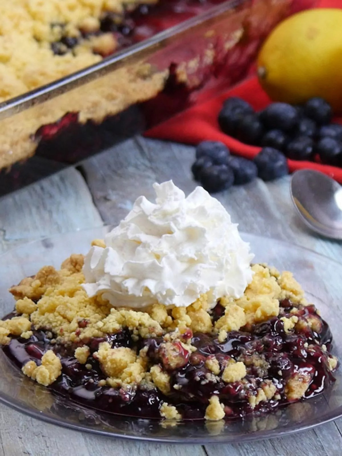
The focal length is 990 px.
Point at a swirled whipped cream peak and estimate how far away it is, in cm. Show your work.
Position in the image: (171, 253)
Edge pixels: (83, 269), (245, 242)
Size in pixels = sqrt((245 - 83)^2 + (269 - 242)^2) = 164 px
Physical size ≈ 5.2 cm
Depth = focal length * physical size / size in pixels = 990 * 5.2 / 164 = 31.4 cm
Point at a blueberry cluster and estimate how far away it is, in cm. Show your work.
Position in the image: (221, 167)
Edge pixels: (195, 160), (255, 177)
Size in pixels = sqrt((255 - 195)^2 + (177 - 160)^2) = 62 px
Physical size ≈ 2.7 cm
Depth = focal length * physical size / size in pixels = 990 * 2.7 / 62 = 43.1 cm
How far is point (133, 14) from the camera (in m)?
0.462
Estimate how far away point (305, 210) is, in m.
0.405
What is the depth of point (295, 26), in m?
0.478
